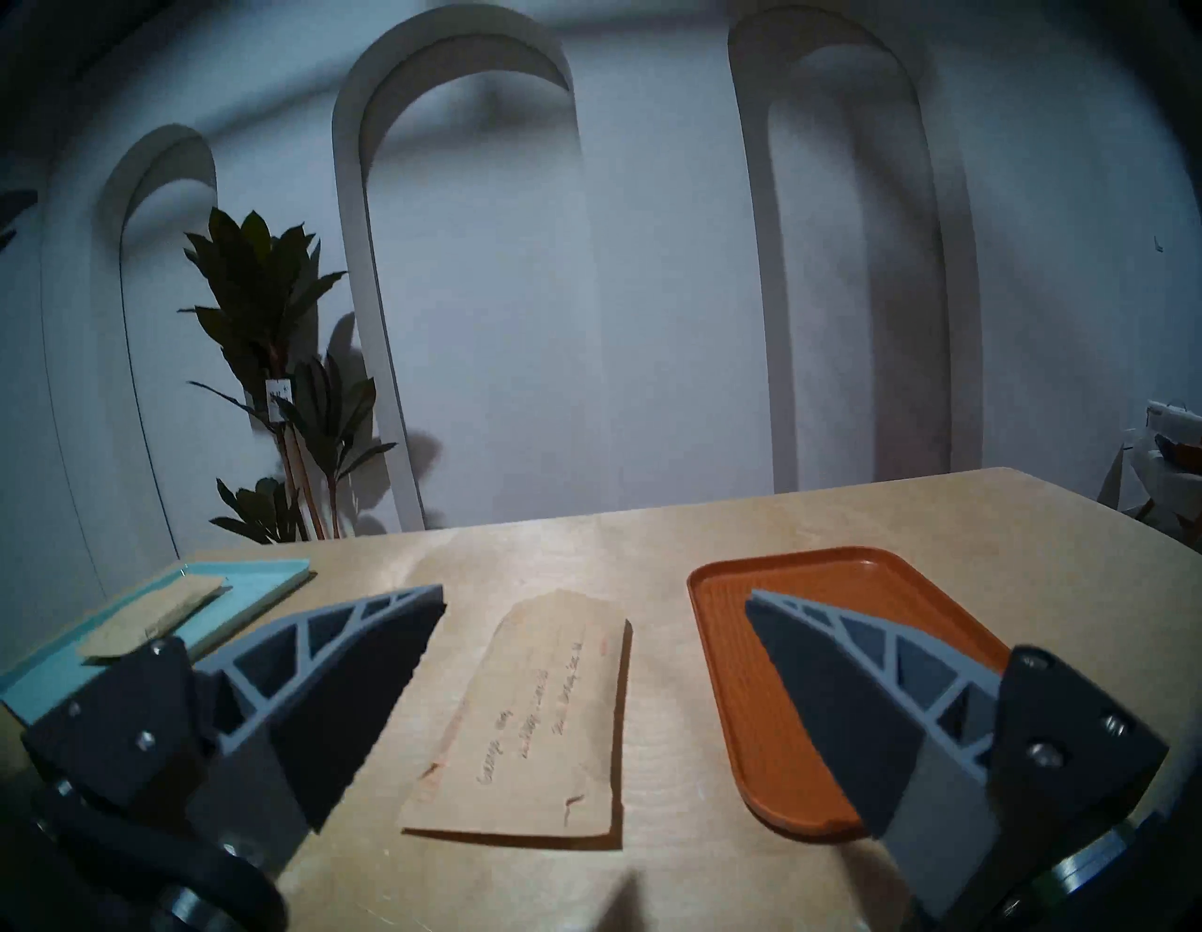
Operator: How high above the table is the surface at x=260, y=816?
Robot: 0.135 meters.
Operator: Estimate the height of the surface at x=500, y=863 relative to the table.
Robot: 0.000 meters.
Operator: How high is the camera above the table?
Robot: 0.193 meters.
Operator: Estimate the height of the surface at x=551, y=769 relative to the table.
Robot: 0.018 meters.
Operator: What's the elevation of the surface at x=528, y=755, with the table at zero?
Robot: 0.019 meters.
